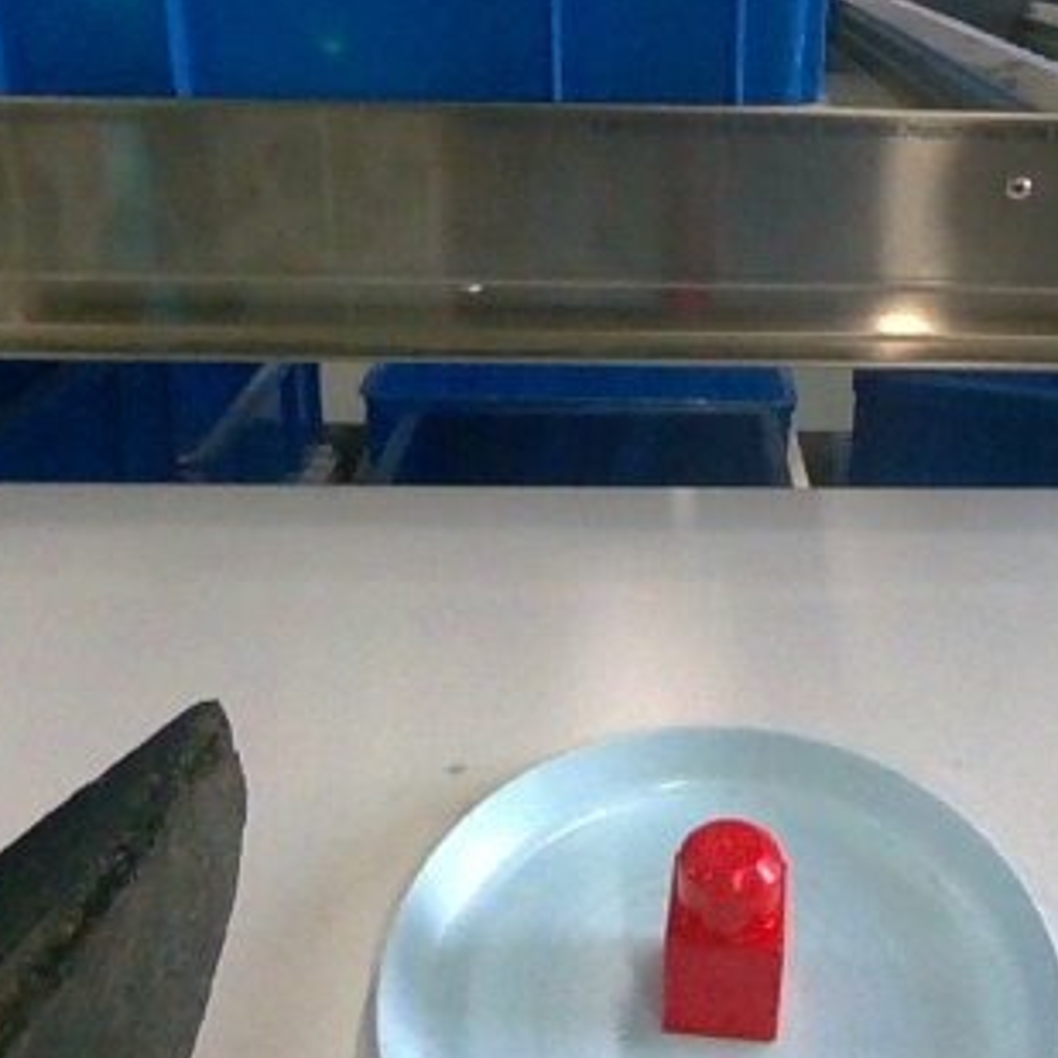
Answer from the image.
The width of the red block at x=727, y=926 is 30 millimetres.
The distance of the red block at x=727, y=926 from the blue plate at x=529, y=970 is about 68 millimetres.
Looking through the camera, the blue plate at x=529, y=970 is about 375 millimetres away.
